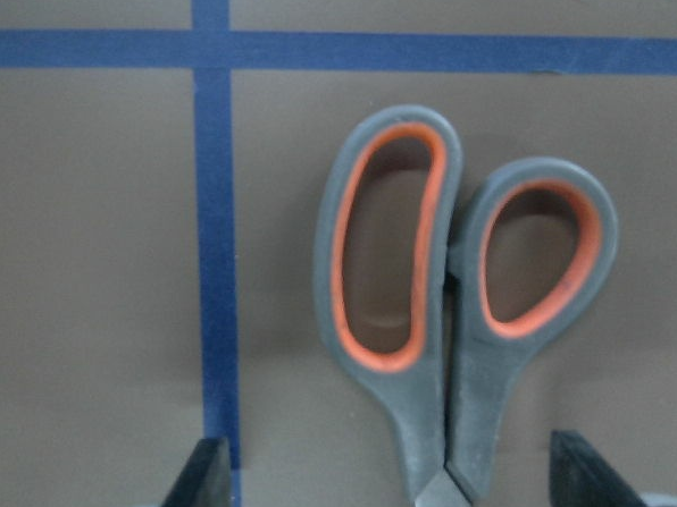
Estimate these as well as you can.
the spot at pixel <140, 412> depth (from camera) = 14.9 centimetres
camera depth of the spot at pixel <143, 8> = 14.2 centimetres
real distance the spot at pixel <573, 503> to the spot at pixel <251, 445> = 8.6 centimetres
